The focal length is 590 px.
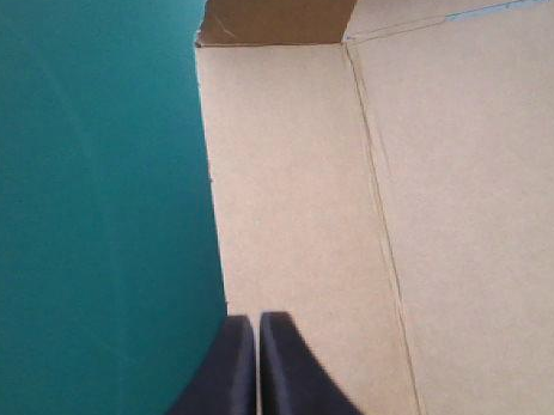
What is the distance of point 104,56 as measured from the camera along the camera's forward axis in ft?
1.757

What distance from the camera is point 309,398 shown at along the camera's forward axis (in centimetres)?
8.4

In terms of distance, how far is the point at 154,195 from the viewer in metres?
0.472

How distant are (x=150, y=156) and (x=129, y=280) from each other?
10.6 centimetres

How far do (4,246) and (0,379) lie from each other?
10.8 cm

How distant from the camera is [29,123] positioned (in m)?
0.529

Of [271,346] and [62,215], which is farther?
[62,215]

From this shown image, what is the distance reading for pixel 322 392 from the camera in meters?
0.086

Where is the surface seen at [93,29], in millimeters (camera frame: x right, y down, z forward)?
(-172, -168, 551)

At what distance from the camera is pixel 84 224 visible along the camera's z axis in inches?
18.82

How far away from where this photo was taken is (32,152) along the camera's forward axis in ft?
1.695

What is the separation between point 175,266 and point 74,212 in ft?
0.348

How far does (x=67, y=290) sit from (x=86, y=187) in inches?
3.45

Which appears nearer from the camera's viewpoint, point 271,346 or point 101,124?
point 271,346

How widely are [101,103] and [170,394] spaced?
10.22 inches

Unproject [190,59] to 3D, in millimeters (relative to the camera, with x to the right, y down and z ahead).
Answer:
(-75, -130, 512)

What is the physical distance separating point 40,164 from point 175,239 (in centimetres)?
15.4

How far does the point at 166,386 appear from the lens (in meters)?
0.414

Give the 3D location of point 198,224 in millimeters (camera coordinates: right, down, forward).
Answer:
(-61, 13, 453)

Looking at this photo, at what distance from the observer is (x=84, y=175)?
49.5 cm
